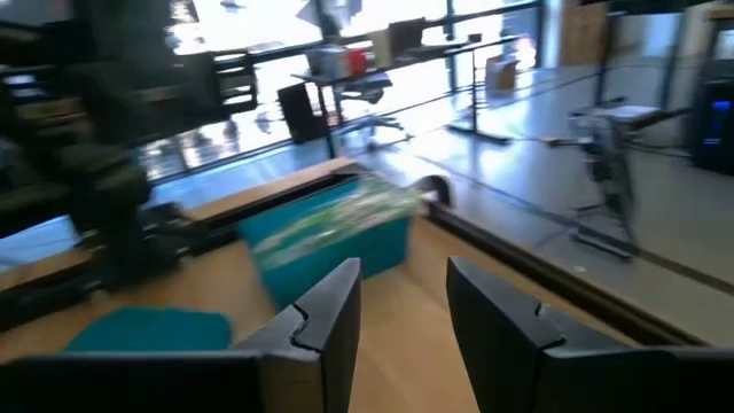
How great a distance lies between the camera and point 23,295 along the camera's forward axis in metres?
0.456

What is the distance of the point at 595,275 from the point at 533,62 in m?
3.957

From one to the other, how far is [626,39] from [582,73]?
1.907 ft

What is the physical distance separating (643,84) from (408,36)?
8.192 feet

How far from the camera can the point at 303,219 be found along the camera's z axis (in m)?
0.458

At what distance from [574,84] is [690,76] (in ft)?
5.162

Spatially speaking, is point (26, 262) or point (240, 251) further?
point (26, 262)

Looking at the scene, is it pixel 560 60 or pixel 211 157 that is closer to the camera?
pixel 211 157

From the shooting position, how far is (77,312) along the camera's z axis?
1.477 feet

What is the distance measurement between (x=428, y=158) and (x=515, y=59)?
2050mm

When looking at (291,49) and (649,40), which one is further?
(649,40)

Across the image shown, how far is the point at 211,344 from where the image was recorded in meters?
0.374

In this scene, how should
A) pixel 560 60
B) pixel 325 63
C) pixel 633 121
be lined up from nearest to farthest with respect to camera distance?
pixel 325 63 → pixel 633 121 → pixel 560 60

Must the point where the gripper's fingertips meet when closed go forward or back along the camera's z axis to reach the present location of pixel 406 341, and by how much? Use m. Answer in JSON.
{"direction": "forward", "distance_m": 0.237}

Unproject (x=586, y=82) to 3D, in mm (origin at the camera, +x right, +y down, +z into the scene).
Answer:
(2440, -1424, 4246)

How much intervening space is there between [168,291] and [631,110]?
134.82 inches

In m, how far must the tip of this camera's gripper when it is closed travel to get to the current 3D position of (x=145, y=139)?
0.259

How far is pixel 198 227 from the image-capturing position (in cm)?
56.7

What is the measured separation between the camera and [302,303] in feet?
0.245

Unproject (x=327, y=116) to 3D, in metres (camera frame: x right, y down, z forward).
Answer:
(-0.334, -0.634, 2.636)

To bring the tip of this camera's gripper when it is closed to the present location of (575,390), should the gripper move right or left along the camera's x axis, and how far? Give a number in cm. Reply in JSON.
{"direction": "right", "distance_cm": 1.7}

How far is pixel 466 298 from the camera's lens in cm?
8.8

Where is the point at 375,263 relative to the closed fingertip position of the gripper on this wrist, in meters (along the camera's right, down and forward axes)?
(-0.009, 0.048, 0.320)

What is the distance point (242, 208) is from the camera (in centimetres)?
61.8

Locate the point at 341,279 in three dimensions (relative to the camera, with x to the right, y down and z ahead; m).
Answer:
(-0.008, 0.017, 0.088)

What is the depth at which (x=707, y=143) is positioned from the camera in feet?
7.246

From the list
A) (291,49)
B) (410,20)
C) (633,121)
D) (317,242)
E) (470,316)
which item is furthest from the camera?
(291,49)
